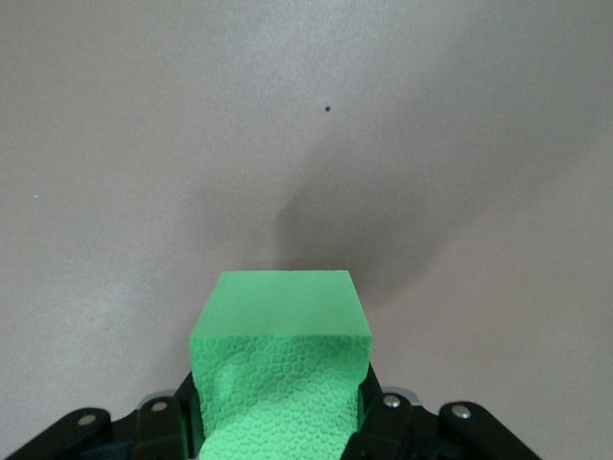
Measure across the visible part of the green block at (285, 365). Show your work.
Real span ≈ 5.8 cm
Edge pixels: (192, 365), (368, 365)
Span in pixels = 368 − 192 = 176 px
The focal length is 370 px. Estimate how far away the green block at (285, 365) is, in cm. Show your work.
Depth = focal length × real span ÷ span in pixels = 370 × 5.8 ÷ 176 = 12.2 cm
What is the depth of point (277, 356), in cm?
12.2
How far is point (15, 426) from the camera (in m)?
0.238
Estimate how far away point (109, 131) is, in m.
0.198
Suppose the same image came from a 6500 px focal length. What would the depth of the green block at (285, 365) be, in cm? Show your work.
Depth = focal length × real span ÷ span in pixels = 6500 × 5.8 ÷ 176 = 214.2 cm
